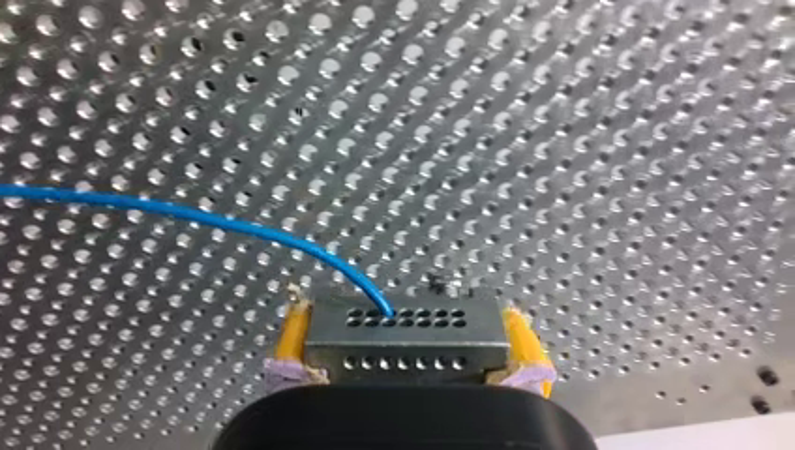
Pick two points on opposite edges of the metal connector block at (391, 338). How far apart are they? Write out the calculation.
True span ≈ 4.0 cm
Edge pixels: (308, 338), (505, 338)
Span in pixels = 505 - 308 = 197 px
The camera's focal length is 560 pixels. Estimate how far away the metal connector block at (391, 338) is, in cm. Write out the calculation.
Depth = focal length × true span / span in pixels = 560 × 4.0 / 197 = 11.4 cm
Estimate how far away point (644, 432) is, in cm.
42.5
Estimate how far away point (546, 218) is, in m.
0.318
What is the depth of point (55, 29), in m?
0.257
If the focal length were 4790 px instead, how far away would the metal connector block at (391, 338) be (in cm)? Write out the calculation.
Depth = focal length × true span / span in pixels = 4790 × 4.0 / 197 = 97.3 cm
